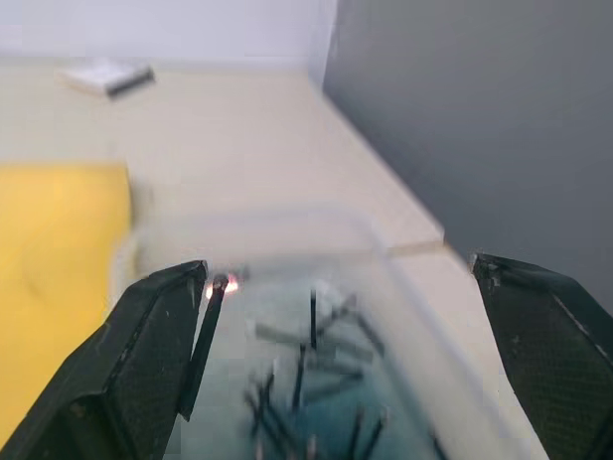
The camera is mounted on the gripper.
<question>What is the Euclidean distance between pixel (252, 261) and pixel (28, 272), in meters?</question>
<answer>0.134 m</answer>
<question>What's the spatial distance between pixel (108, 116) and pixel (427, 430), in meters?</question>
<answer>0.425 m</answer>
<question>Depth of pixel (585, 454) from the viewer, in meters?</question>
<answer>0.064 m</answer>
